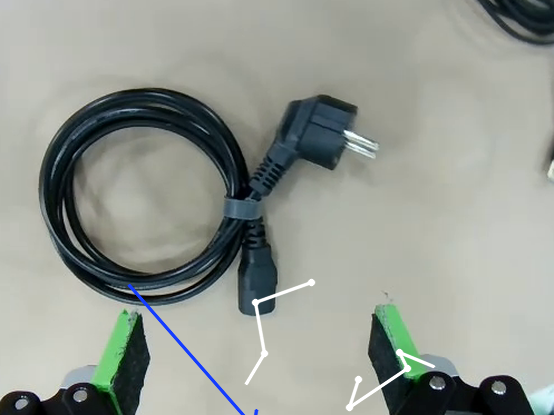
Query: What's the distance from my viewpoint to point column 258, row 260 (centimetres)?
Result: around 22.7 centimeters
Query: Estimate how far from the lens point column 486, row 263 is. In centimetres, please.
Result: around 26.4 centimeters
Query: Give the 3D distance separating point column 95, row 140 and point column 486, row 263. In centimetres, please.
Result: around 27.3 centimeters
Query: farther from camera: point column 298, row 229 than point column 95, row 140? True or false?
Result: true
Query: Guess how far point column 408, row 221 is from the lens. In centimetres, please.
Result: around 25.1 centimeters
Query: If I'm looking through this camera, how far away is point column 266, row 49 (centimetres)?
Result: around 21.8 centimeters
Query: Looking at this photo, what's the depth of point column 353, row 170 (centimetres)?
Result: around 24.0 centimeters
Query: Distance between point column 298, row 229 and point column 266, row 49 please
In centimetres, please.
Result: around 10.9 centimeters
